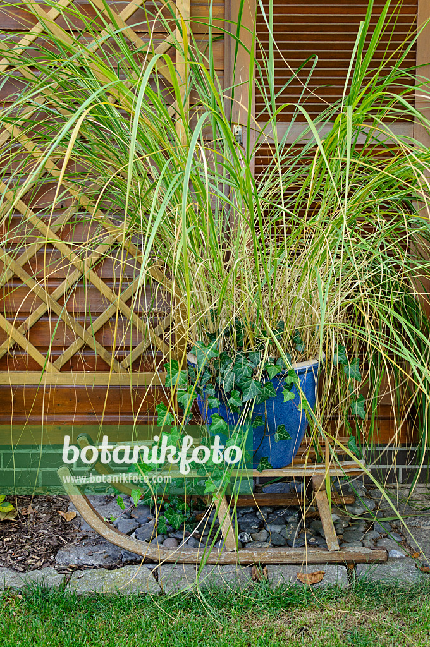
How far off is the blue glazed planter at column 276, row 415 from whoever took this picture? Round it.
~1.87m

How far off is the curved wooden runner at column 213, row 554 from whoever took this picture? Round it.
~1.81m

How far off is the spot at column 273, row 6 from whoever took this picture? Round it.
~2.55m

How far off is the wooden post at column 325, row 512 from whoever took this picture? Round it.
~1.91m

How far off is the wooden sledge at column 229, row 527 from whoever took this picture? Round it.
~1.79m

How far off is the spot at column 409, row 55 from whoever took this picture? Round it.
~2.55m

